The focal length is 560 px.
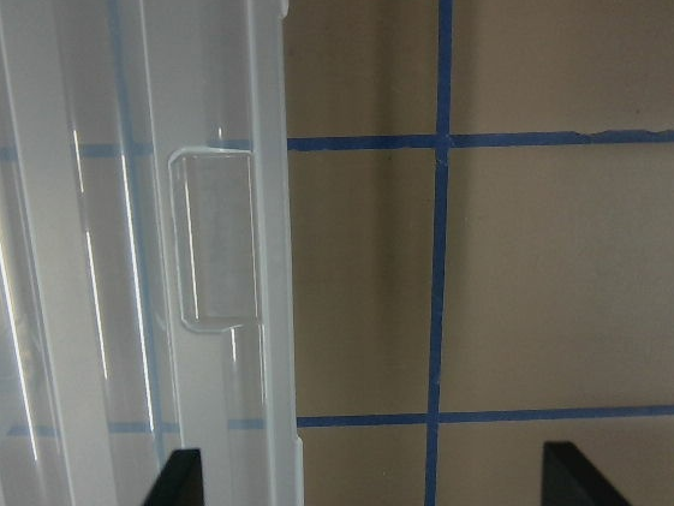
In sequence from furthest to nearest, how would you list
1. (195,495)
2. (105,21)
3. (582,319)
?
(582,319)
(105,21)
(195,495)

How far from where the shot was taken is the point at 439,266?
455 mm

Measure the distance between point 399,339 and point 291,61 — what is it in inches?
9.35

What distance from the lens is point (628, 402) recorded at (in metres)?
0.493

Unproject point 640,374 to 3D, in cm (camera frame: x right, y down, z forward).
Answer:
(26.3, 10.5, 48.6)

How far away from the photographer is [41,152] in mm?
420

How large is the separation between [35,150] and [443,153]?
0.311 metres

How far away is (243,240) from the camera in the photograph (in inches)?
17.49

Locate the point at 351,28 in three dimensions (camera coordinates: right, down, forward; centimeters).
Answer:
(1.0, -16.3, 40.5)

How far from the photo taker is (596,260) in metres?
0.458

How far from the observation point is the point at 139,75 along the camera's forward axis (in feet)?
1.341

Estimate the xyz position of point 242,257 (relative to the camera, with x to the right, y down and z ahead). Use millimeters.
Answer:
(-76, 4, 448)

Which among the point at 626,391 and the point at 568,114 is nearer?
the point at 568,114

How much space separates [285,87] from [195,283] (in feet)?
0.559

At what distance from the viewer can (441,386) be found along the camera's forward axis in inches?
19.03

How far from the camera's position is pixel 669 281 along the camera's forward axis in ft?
1.523

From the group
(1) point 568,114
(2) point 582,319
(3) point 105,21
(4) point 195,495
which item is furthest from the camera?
(2) point 582,319

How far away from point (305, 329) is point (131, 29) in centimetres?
26.4

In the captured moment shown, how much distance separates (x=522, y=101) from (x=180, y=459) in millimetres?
375

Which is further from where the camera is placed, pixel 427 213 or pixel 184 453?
pixel 427 213

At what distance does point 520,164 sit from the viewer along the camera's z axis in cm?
43.5

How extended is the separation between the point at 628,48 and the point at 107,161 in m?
0.398

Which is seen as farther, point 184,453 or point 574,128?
point 574,128
